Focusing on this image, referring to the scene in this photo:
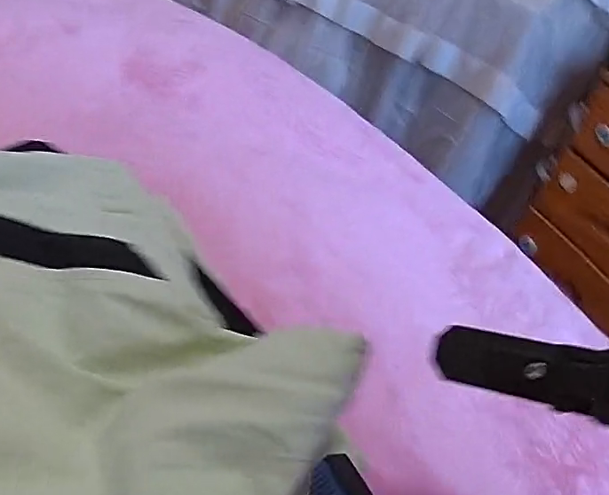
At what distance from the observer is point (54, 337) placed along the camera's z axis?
26.2cm

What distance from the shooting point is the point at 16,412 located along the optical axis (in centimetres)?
22.5

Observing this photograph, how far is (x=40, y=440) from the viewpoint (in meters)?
0.220

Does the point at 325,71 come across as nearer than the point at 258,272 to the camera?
No

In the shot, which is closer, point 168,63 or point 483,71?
point 168,63

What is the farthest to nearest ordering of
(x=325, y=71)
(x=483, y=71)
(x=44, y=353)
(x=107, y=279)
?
(x=325, y=71)
(x=483, y=71)
(x=107, y=279)
(x=44, y=353)

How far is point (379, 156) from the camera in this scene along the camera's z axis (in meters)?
0.590

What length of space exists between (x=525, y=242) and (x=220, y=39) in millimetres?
816

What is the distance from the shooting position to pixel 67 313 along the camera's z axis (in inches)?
10.83

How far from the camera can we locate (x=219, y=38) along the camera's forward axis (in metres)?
0.728

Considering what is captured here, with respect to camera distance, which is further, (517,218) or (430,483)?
(517,218)

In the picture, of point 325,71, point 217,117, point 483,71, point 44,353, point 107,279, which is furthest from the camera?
point 325,71

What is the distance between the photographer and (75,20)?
674mm

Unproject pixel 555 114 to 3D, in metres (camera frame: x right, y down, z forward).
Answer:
(0.599, -0.312, 1.152)

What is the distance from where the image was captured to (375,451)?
30.7 cm

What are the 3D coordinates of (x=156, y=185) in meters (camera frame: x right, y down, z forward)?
(-0.116, -0.051, 0.425)

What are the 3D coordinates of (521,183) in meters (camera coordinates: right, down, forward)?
(0.540, -0.165, 1.262)

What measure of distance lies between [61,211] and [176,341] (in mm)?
126

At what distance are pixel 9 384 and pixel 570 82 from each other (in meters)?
1.258

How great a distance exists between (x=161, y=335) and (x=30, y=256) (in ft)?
0.314

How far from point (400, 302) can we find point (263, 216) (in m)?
0.127

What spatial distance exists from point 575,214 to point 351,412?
980 millimetres

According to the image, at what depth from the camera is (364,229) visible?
47.1 cm
